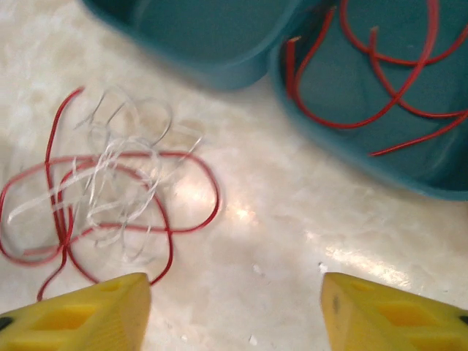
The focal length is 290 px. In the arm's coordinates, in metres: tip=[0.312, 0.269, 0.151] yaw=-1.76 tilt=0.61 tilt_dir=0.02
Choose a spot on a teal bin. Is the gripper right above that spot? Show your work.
Teal bin: at (224, 43)
Where the gripper would land: (259, 247)
Gap right in the picture ≈ -0.026 m
Gap up in the picture ≈ 0.173 m
Picture right, in the arm's axes = (cos(yaw), sin(yaw)) = (cos(-1.76), sin(-1.76)) = (-0.188, -0.982)
Picture up, in the arm's axes = (-sin(yaw), cos(yaw)) = (0.982, -0.188)
Move = gap right · picture right + gap up · picture up = -0.026 · (-0.188, -0.982) + 0.173 · (0.982, -0.188) = (0.175, -0.007) m
Target = tip + move = (0.312, 0.269) + (0.175, -0.007) = (0.487, 0.262) m
Length of the move = √(0.175² + (-0.007)²) = 0.175 m
Lined up (within 0.02 m)? 0.175 ≥ 0.02, so no
